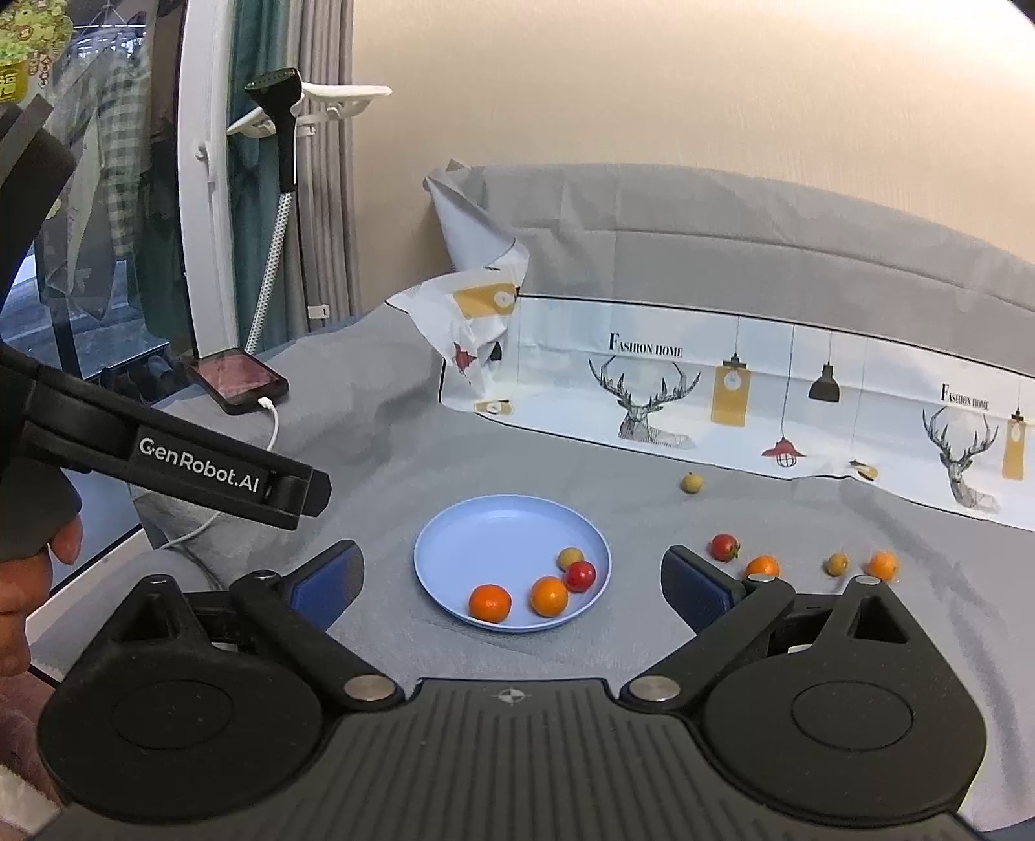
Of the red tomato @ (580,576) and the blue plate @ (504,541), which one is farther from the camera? The blue plate
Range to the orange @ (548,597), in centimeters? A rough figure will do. 41 centimeters
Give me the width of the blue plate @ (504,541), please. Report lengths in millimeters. 194 millimeters
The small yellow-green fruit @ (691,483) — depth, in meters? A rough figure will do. 0.60 meters
